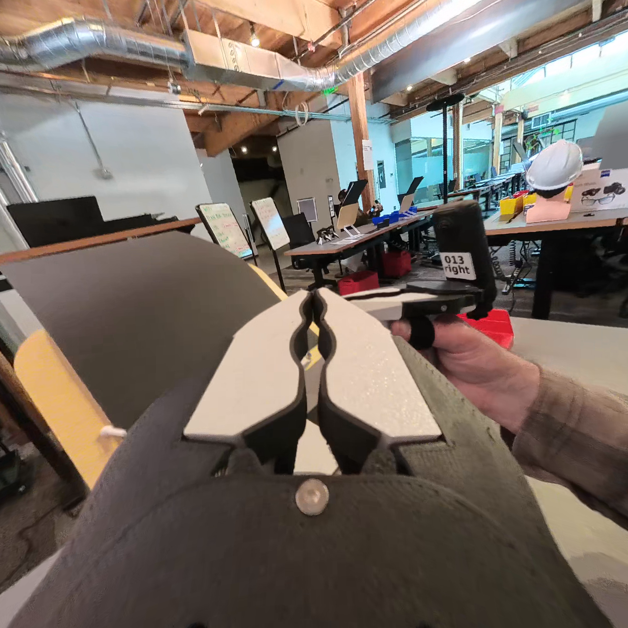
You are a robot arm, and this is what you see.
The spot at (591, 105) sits 497.6 cm from the camera.
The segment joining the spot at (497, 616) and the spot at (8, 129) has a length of 486.3 cm.
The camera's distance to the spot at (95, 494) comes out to 5.3 cm.
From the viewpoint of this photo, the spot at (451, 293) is 24.6 cm away.
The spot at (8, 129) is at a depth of 288.0 cm.
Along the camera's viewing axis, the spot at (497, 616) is 3.7 cm out.
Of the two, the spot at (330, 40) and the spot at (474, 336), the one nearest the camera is the spot at (474, 336).
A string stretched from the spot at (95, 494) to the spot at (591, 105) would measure 825.1 cm.
